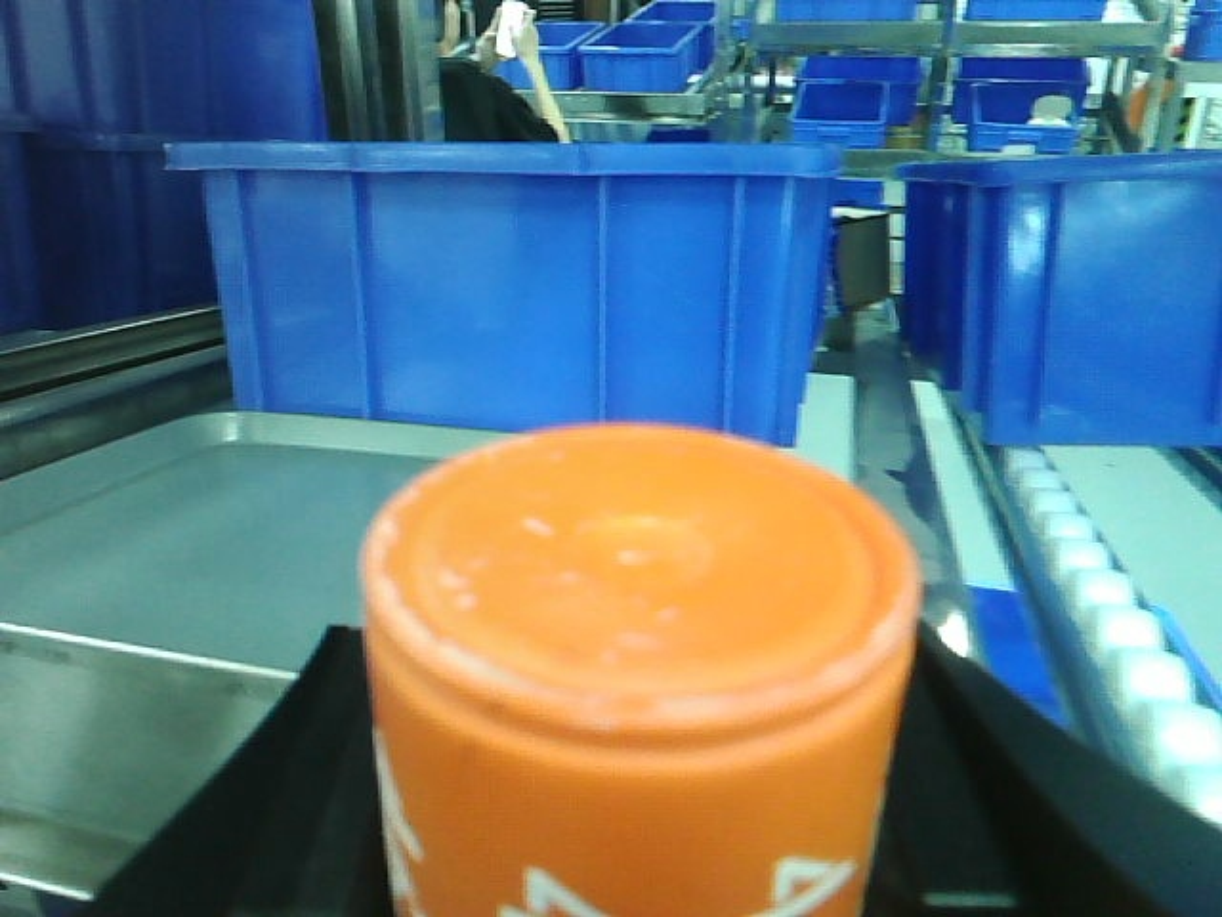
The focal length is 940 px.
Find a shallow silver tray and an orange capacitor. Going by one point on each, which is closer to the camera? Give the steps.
Shallow silver tray: at (174, 537), depth ~ 41.3 cm
Orange capacitor: at (640, 633), depth ~ 7.6 cm
Compare the depths: 7.6 < 41.3
Closer: orange capacitor
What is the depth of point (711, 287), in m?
0.473
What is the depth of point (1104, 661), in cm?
34.7
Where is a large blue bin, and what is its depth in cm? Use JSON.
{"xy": [506, 287], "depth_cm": 49.9}
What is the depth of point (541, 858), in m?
0.072
